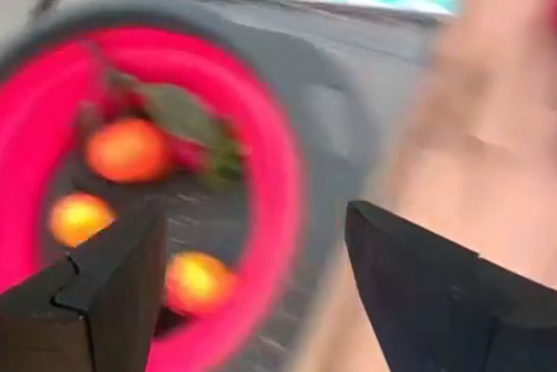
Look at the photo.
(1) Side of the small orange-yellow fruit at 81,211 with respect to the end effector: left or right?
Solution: left
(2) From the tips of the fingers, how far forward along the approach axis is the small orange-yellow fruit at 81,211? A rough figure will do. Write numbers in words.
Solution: five inches
